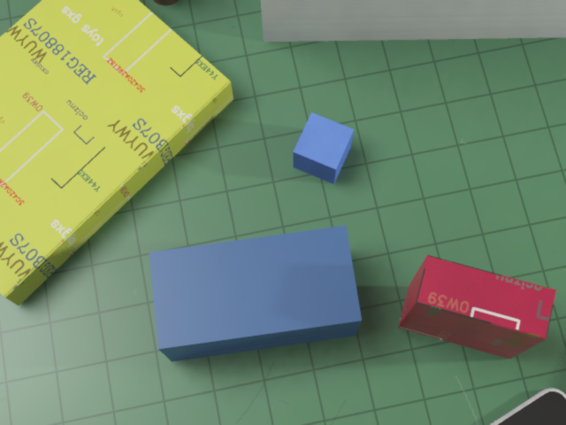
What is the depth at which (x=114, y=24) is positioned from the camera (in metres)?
0.592

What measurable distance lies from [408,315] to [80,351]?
20.7 cm

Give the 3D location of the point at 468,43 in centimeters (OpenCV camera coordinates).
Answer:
(12.9, -11.7, 61.6)

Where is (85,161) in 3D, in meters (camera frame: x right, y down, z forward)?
(-0.126, -0.032, 0.564)

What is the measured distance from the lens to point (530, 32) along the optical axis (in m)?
0.609

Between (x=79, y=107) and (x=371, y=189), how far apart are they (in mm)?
199

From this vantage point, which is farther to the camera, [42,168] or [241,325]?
[42,168]

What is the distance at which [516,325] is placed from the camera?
1.557 ft

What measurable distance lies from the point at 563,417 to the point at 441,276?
0.133 metres

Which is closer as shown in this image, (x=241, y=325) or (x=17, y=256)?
(x=241, y=325)

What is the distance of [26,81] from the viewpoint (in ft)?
1.905

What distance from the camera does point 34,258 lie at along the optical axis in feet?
1.793

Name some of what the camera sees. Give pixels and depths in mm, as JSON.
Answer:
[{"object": "box", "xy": [477, 308], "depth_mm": 477}]

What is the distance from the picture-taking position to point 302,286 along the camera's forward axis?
0.510 metres

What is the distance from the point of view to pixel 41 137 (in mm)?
569

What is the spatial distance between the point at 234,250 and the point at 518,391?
0.650 feet

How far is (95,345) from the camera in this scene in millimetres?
559
